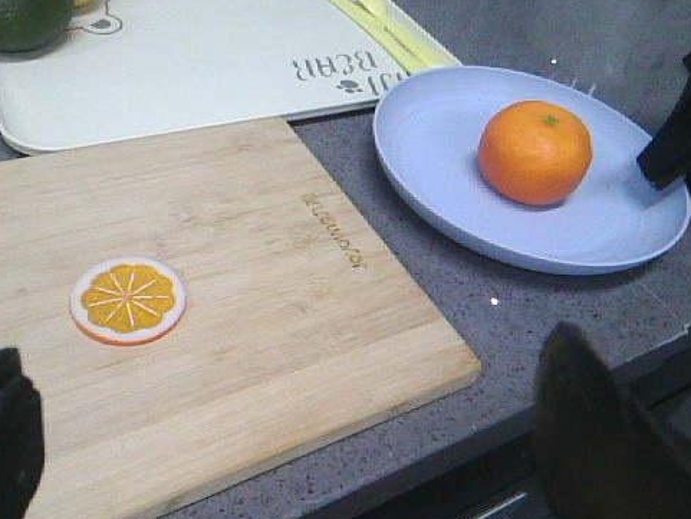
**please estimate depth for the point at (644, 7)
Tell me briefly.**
From the viewpoint of this photo, the point at (644, 7) is 79.1 centimeters away.

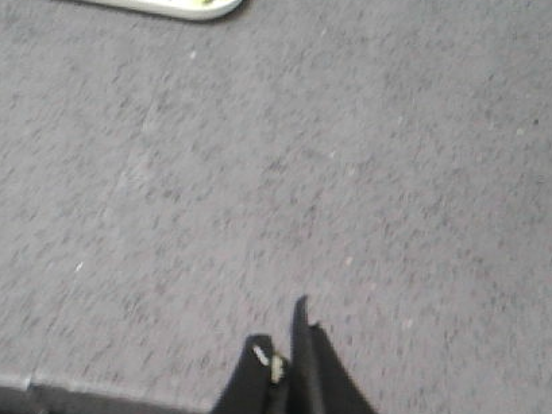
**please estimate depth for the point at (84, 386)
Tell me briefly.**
From the viewpoint of this photo, the point at (84, 386) is 29.5 centimeters away.

